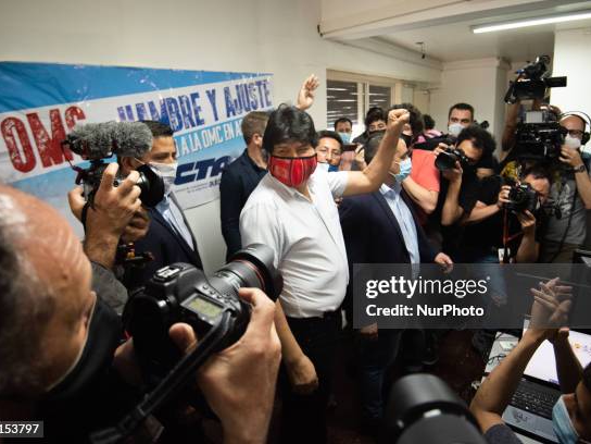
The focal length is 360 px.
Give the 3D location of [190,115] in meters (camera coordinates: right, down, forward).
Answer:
(-0.76, -0.76, 2.61)

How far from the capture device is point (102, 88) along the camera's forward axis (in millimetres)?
2070

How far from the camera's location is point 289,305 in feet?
4.72

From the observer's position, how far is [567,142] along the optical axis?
2260mm

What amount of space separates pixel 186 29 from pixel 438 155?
1922mm

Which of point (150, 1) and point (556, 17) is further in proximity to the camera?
point (556, 17)

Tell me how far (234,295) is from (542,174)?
7.65ft

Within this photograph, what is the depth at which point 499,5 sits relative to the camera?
115 inches

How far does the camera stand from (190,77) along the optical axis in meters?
2.58

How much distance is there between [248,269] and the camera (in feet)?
2.44

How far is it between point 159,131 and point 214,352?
4.80ft

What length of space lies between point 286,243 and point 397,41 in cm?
507

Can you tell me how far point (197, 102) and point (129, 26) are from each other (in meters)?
0.62

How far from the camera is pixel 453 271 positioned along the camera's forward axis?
2.34 m

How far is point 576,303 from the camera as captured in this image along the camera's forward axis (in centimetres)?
124

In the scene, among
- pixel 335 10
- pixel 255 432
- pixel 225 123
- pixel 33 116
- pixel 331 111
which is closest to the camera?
pixel 255 432

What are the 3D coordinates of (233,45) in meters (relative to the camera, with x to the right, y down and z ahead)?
(-0.50, -1.42, 2.92)

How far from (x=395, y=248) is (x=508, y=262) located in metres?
0.95

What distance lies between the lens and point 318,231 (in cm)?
144

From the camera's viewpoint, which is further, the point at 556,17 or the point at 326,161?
the point at 556,17

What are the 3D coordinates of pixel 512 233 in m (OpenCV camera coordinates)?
(1.38, 0.07, 2.31)

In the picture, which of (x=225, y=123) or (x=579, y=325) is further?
(x=225, y=123)

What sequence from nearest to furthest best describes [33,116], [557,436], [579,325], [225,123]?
[557,436]
[579,325]
[33,116]
[225,123]
